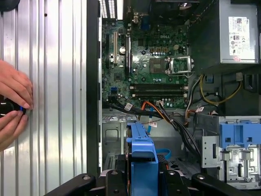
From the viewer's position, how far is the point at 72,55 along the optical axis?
46.1 cm

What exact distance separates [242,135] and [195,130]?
0.110 m

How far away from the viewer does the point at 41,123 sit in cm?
45.2

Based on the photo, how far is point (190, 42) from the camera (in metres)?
0.454

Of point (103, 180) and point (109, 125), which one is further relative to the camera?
point (109, 125)

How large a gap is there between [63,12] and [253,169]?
1.971 feet

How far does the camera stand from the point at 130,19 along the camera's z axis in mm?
426

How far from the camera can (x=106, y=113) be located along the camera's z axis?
44.8 cm

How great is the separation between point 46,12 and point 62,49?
0.386 feet

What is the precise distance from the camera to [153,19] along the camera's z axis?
38.8 centimetres

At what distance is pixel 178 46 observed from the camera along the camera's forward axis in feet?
1.492

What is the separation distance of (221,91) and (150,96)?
0.215 metres

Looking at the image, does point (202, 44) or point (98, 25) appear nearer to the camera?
point (98, 25)

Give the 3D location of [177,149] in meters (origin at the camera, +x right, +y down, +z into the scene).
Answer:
(0.139, 0.145, 0.470)

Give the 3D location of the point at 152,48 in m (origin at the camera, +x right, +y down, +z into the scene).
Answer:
(0.063, -0.141, 0.446)

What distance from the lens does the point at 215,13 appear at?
0.332m

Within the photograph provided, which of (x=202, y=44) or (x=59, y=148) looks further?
(x=59, y=148)

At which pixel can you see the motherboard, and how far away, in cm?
[155, 69], 44.9 cm
